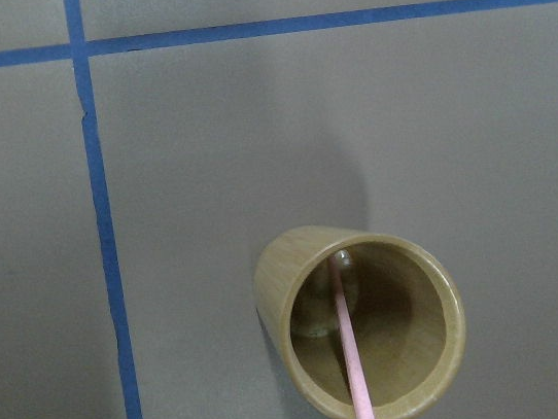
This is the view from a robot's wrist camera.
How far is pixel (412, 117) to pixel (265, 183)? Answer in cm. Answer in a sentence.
The straight-line distance between pixel (412, 117) and pixel (265, 183) is 11.7 cm.
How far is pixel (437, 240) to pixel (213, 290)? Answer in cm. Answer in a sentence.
The straight-line distance between pixel (437, 240) and pixel (213, 290) is 16.3 cm.
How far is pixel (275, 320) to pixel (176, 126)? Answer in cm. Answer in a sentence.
The straight-line distance between pixel (275, 320) and pixel (176, 126) is 16.4 cm.
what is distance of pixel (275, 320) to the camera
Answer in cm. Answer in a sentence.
The camera is separated from pixel (275, 320) by 21.3 cm.
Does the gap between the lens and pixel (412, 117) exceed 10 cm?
yep
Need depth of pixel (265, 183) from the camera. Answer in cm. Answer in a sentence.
The camera sees pixel (265, 183) at a depth of 32.8 cm.
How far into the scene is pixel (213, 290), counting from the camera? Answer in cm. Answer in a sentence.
The camera sees pixel (213, 290) at a depth of 32.2 cm.
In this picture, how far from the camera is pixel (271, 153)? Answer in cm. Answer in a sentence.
From the lens, pixel (271, 153) is about 32.8 cm away.
